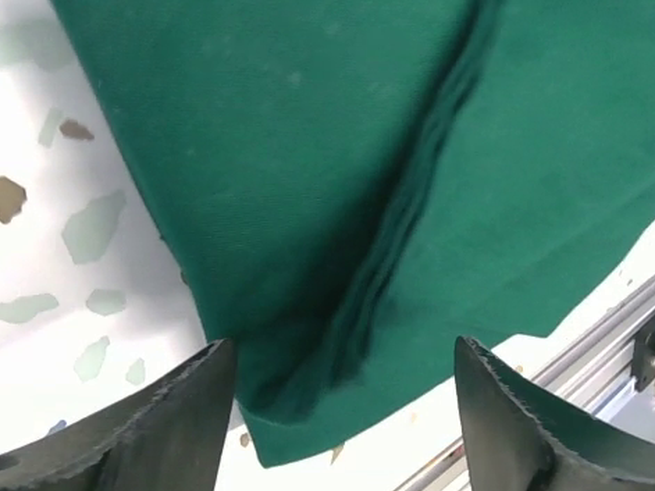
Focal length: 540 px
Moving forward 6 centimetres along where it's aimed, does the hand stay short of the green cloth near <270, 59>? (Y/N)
N
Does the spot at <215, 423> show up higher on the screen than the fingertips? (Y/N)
N
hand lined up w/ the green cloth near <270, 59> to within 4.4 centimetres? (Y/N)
N
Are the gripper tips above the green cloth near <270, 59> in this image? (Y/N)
N
